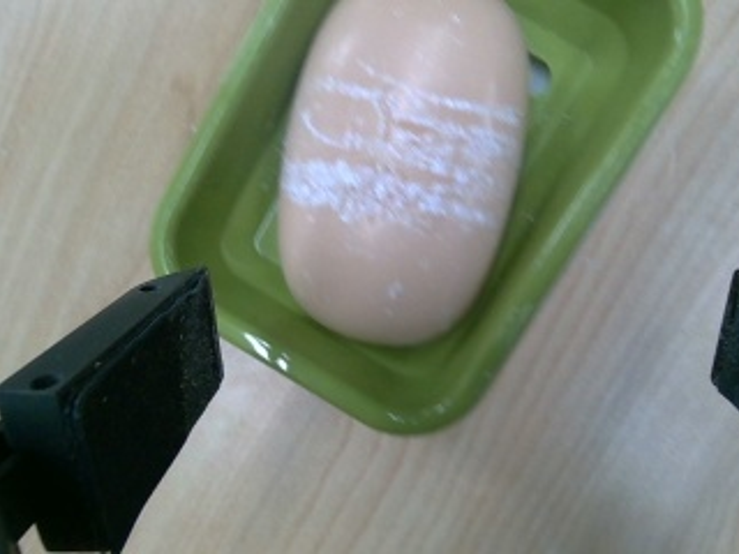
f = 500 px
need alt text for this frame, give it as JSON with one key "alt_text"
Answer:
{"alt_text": "A peach-coloured, soap-like oval bar in a green dish, with black gripper fingers at the left and right edges."}
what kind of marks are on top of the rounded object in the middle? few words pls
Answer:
white, powdery scuffed streaks
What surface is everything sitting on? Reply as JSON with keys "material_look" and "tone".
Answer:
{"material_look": "wood grain", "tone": "light"}
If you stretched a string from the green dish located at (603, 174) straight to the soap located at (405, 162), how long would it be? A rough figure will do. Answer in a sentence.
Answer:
It's about 2 in.
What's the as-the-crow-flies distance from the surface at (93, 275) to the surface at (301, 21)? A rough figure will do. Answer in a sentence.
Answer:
I get 4 in.
